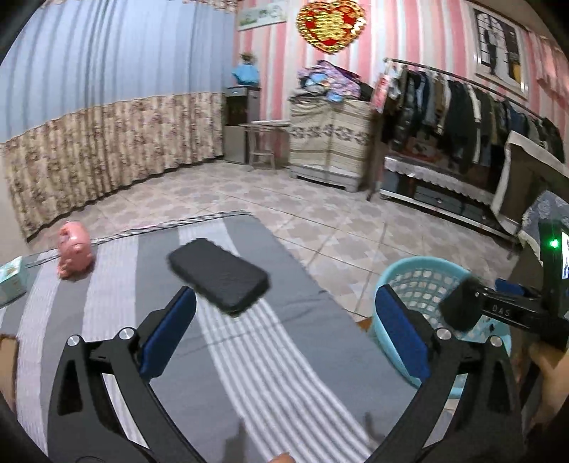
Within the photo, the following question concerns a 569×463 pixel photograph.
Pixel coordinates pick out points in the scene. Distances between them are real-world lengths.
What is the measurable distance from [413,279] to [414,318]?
0.312 m

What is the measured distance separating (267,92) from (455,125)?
220.5 centimetres

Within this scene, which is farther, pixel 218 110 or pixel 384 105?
pixel 218 110

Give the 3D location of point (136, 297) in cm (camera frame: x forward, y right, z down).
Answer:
(24.2, -20.6, 9.9)

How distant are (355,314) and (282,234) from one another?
2.173ft

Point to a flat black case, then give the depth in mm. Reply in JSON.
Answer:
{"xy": [216, 274], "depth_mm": 279}

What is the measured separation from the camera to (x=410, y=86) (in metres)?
1.300

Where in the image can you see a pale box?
(10, 282)

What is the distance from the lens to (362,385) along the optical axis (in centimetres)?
16.5

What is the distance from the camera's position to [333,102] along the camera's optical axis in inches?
66.76

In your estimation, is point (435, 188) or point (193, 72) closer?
point (435, 188)

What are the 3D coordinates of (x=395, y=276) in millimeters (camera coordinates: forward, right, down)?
(302, 171, 77)

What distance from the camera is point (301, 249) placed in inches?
46.94

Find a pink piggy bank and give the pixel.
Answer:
[73,254]

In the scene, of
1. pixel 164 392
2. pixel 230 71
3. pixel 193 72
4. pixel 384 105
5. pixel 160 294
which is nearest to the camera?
pixel 164 392

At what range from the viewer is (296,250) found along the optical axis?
118.3 cm

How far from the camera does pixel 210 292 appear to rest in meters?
0.254

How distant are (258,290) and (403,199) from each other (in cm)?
195.0

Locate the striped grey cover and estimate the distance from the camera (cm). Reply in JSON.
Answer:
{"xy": [285, 373], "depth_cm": 18.0}

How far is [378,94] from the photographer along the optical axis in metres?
1.455

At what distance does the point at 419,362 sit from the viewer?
0.185ft
